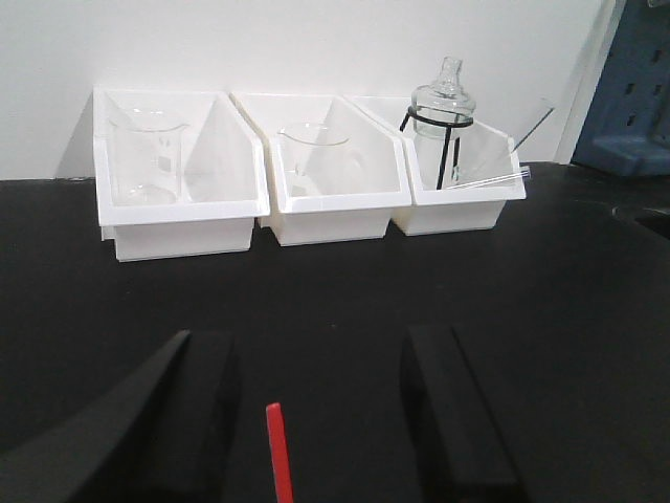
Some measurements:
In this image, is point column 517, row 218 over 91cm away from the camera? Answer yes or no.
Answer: no
